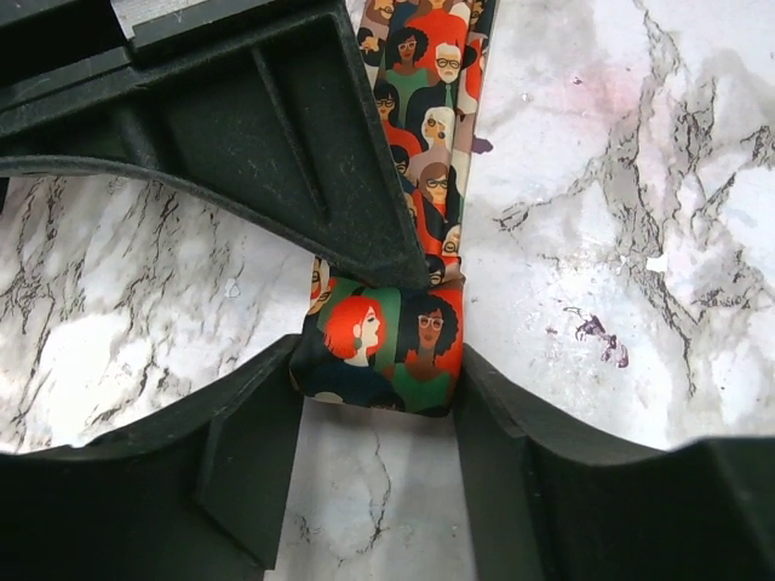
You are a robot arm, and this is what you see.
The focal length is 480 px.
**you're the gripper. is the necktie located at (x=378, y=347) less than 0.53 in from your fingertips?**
no

